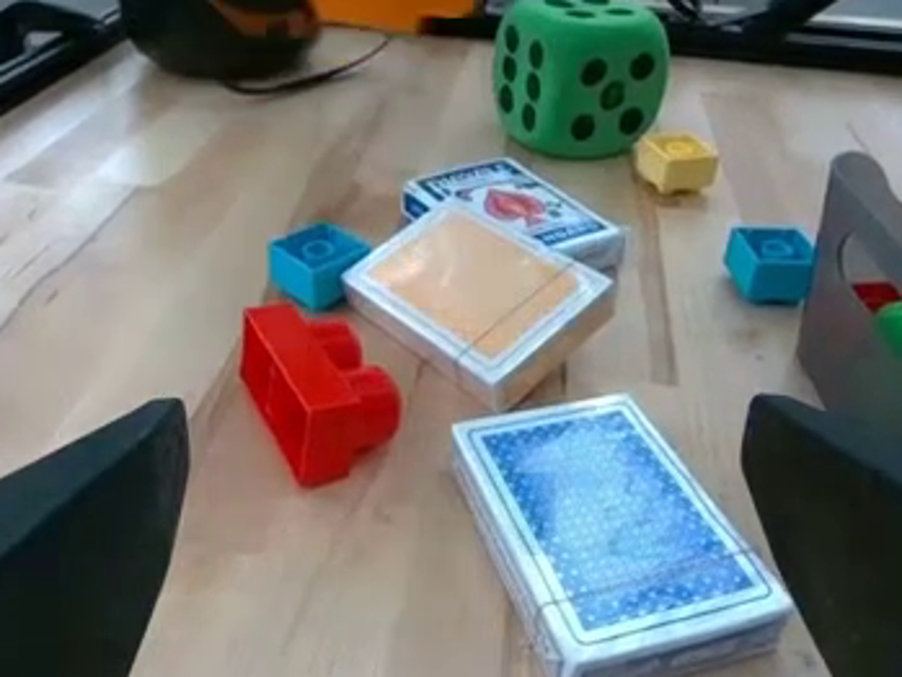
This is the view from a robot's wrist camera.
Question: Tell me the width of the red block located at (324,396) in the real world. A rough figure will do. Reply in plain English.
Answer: The width across the red block located at (324,396) works out to 4 centimetres.

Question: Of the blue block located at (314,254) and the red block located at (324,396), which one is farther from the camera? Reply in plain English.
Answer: Between the red block located at (324,396) and the blue block located at (314,254), the more distant from the lens is the blue block.

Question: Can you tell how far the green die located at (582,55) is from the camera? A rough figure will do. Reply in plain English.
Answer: The green die located at (582,55) has a depth from the camera of 46 centimetres.

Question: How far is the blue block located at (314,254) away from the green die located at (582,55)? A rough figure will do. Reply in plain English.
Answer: The green die located at (582,55) lies at a distance from the blue block located at (314,254) of about 21 centimetres.

